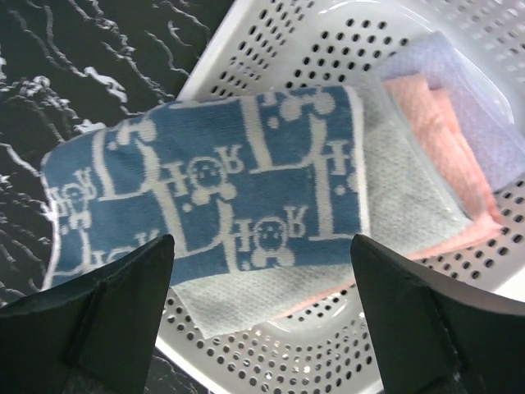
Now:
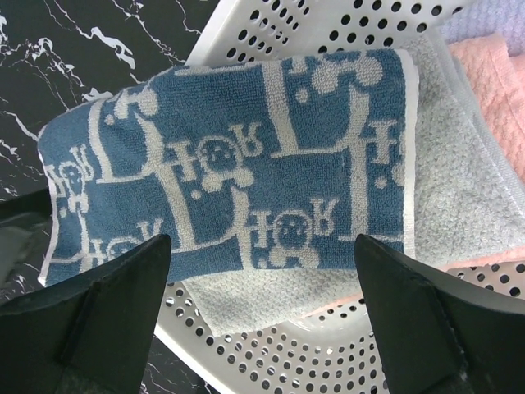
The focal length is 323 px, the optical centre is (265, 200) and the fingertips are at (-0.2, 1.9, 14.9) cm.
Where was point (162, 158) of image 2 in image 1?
[158, 177]
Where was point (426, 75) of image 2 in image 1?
[369, 105]
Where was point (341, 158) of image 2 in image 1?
[307, 172]
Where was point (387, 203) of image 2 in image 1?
[346, 207]
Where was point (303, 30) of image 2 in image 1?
[273, 70]
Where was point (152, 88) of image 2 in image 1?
[151, 119]
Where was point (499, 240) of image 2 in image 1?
[436, 233]
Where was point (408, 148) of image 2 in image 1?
[359, 162]
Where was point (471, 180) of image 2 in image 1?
[410, 185]
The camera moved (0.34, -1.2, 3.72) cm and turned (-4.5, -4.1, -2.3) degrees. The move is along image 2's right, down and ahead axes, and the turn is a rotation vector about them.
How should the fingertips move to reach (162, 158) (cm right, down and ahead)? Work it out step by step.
Match in image 1: (158, 177)
Lens distortion: small
With the camera's turn undone = (158, 177) rotated by (4.5, 4.1, 2.3) degrees = (184, 148)
Parallax in x = 184 - 162 = 22 px
Pixels from centre = 184 - 265 = -81 px
Depth = (focal length * move right - pixels from centre * move ahead) / parallax = (323 * 0.34 - (-81) * 3.72) / 22 = (109.82 - (-301.32)) / 22 = 411.14 / 22 = 18.7 cm
Right of the camera = (x - centre x) * depth / focal length = (162 - 265) * 18.7 / 323 = -6.0 cm
Down from the camera = (y - centre y) * depth / focal length = (158 - 200) * 18.7 / 323 = -2.4 cm
Offset = (right, down, depth) - fingertips = (-6.0, -2.4, 18.7) - (-0.2, 1.9, 14.9) = (-5.8, -4.3, 3.8) cm
If I closed now, would that point be between the fingertips? no
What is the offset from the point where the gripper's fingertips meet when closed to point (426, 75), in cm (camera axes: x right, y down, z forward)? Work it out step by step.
Match in image 1: (369, 105)
Lens distortion: small
With the camera's turn undone = (369, 105) rotated by (4.5, 4.1, 2.3) degrees = (403, 79)
Parallax in x = 403 - 426 = -23 px
Pixels from centre = 403 - 265 = 138 px
Depth = (focal length * move right - pixels from centre * move ahead) / parallax = (323 * 0.34 - 138 * 3.72) / (-23) = (109.82 - 513.36) / (-23) = -403.54 / (-23) = 17.5 cm
Right of the camera = (x - centre x) * depth / focal length = (426 - 265) * 17.5 / 323 = 8.7 cm
Down from the camera = (y - centre y) * depth / focal length = (75 - 200) * 17.5 / 323 = -6.8 cm
Offset = (right, down, depth) - fingertips = (8.7, -6.8, 17.5) - (-0.2, 1.9, 14.9) = (8.9, -8.7, 2.6) cm
If I closed now, would that point be between the fingertips? no
